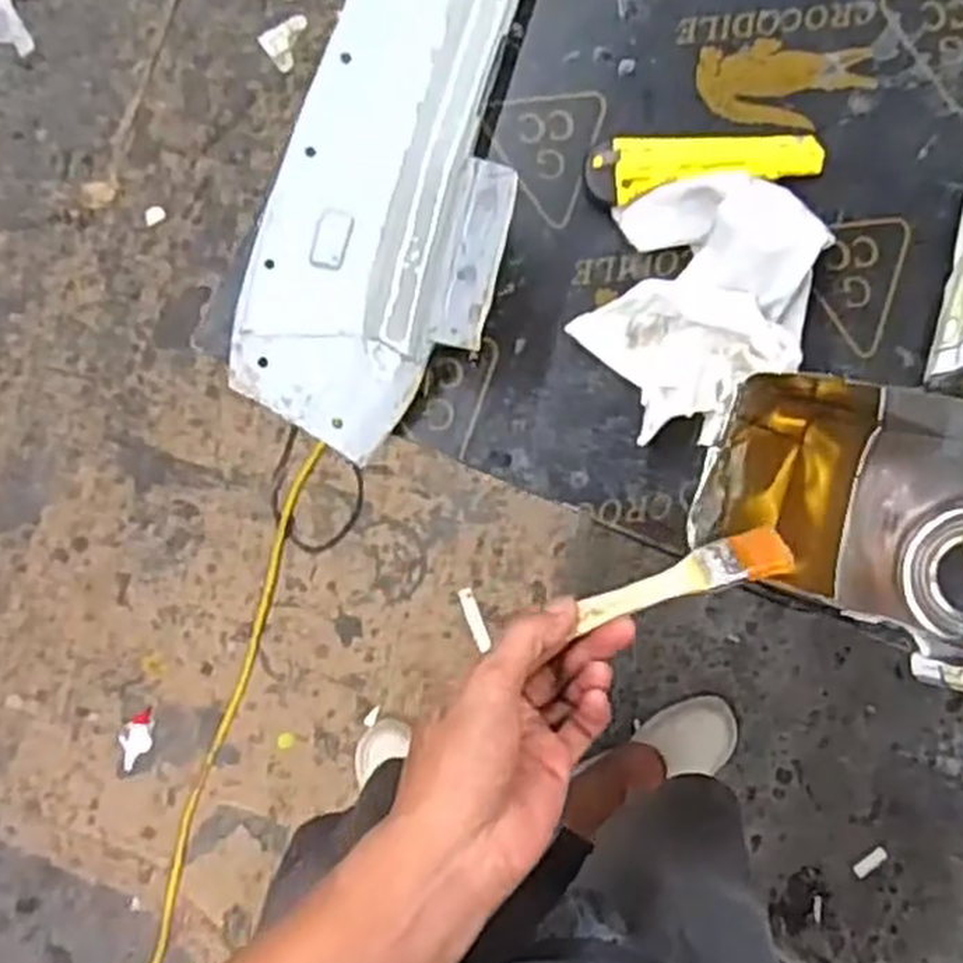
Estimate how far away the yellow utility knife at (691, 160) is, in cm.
58.3
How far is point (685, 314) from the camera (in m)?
0.54
